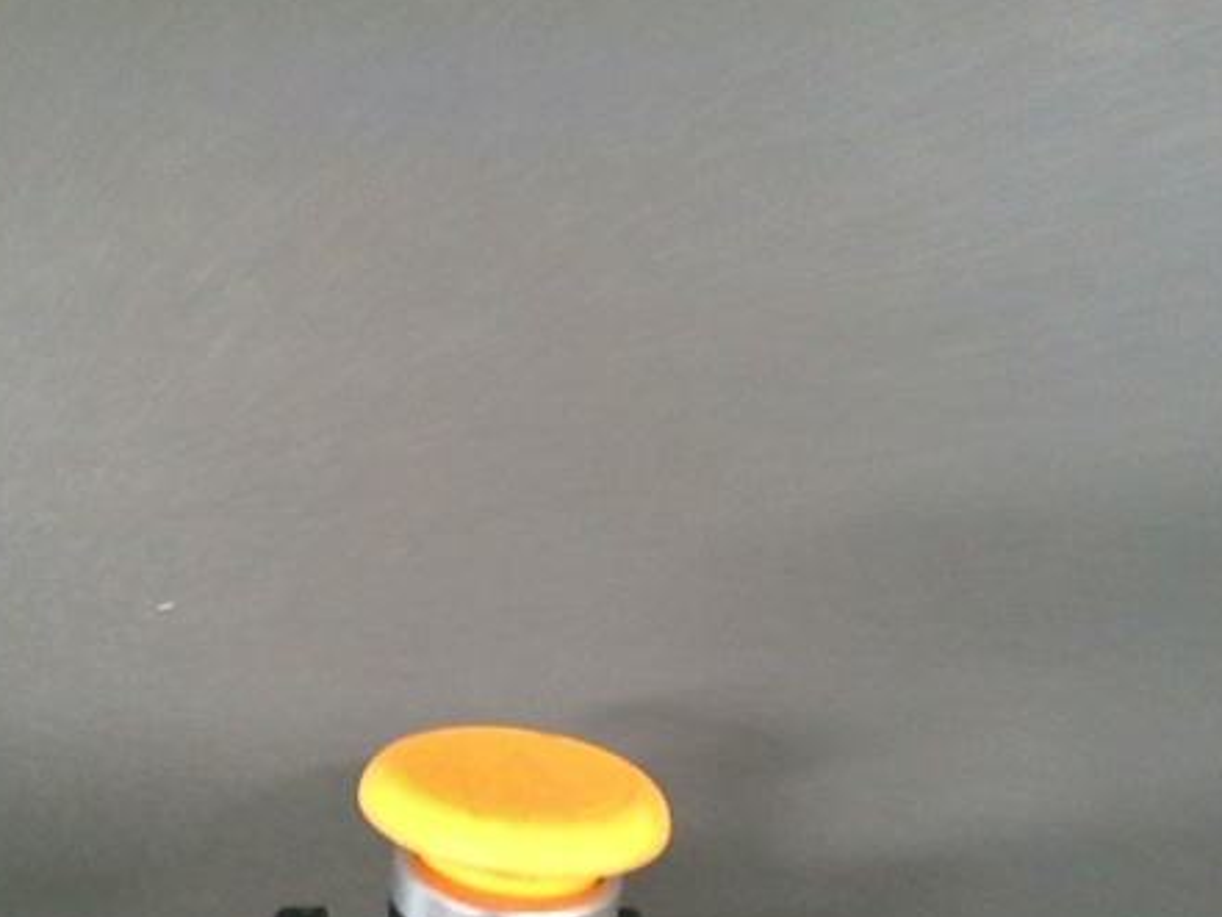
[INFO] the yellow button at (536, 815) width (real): 3.9 cm.
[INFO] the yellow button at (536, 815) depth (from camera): 12.9 cm.
